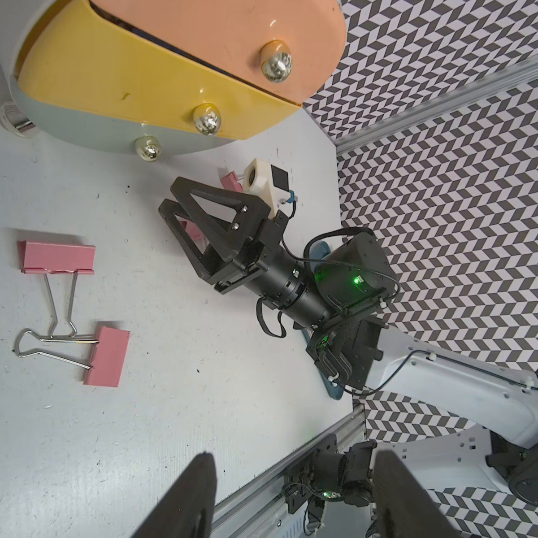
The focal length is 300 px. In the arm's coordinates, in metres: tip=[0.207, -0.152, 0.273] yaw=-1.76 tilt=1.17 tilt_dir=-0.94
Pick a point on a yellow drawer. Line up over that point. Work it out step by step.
Yellow drawer: pixel (92, 68)
Where the gripper would land: (282, 459)
Gap right in the image ≈ -0.034 m
Gap up in the image ≈ 0.180 m
Image right, in the arm's axes = (cos(yaw), sin(yaw)) = (cos(-1.76), sin(-1.76)) = (-0.188, -0.982)
Image up, in the arm's axes = (-sin(yaw), cos(yaw)) = (0.982, -0.188)
Move = gap right · image right + gap up · image up = -0.034 · (-0.188, -0.982) + 0.180 · (0.982, -0.188) = (0.183, 0.000) m
Goal = tip + move = (0.207, -0.152) + (0.183, 0.000) = (0.390, -0.152) m
Distance to move = √(0.183² + 0.000²) = 0.183 m
Lined up to begin with (within 0.02 m)? 0.183 ≥ 0.02, so no
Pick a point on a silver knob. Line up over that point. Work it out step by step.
Silver knob: pixel (206, 113)
Where the gripper would land: (282, 459)
Gap right in the image ≈ 0.045 m, after correcting for the viewing angle (in raw pixels, the point is left of the landing spot)
Gap up in the image ≈ 0.214 m
Image right, in the arm's axes = (cos(yaw), sin(yaw)) = (cos(-1.76), sin(-1.76)) = (-0.188, -0.982)
Image up, in the arm's axes = (-sin(yaw), cos(yaw)) = (0.982, -0.188)
Move = gap right · image right + gap up · image up = 0.045 · (-0.188, -0.982) + 0.214 · (0.982, -0.188) = (0.202, -0.084) m
Goal = tip + move = (0.207, -0.152) + (0.202, -0.084) = (0.409, -0.236) m
Distance to move = √(0.202² + (-0.084)²) = 0.219 m
Lined up to begin with (within 0.02 m)? 0.219 ≥ 0.02, so no
